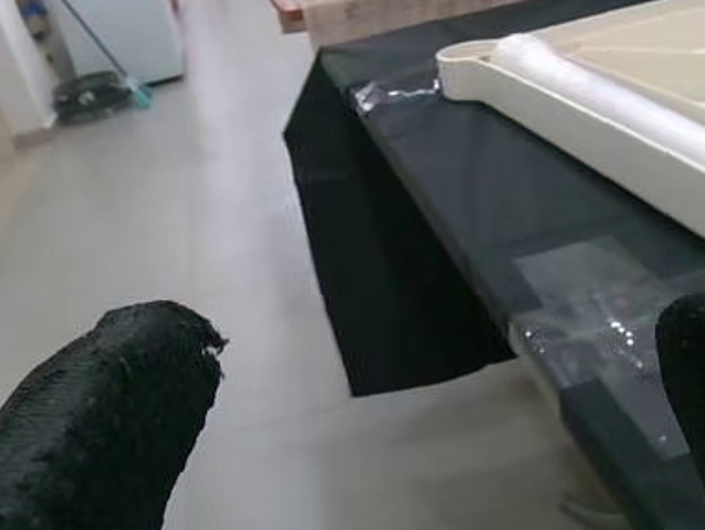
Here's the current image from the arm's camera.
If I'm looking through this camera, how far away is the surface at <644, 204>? 42.1 cm from the camera.
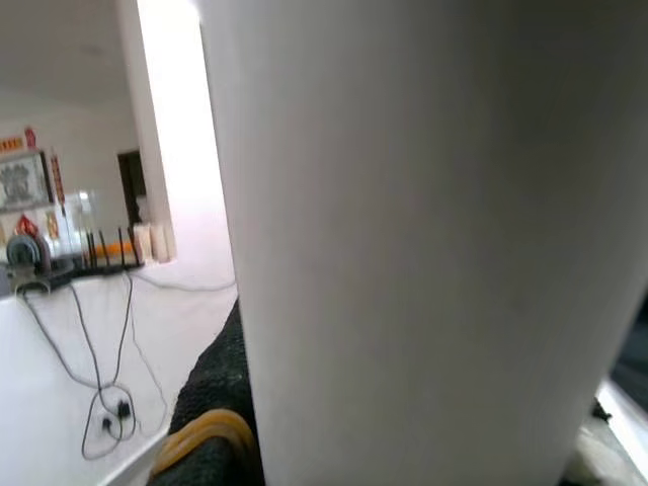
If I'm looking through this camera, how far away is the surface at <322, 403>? 5.8 cm from the camera.
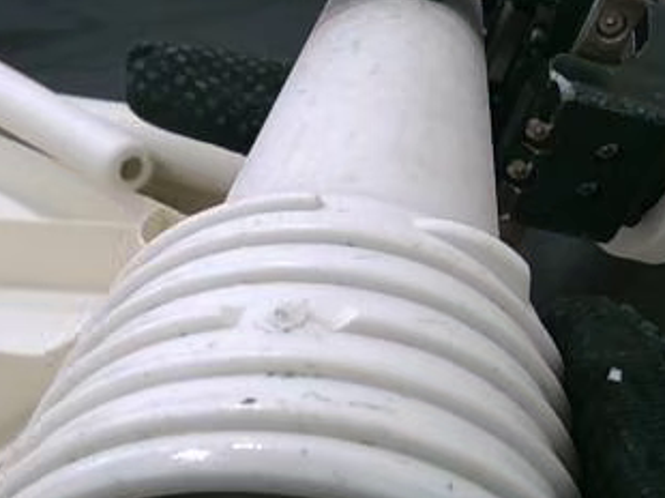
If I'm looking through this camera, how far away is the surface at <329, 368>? 6.2 cm from the camera.
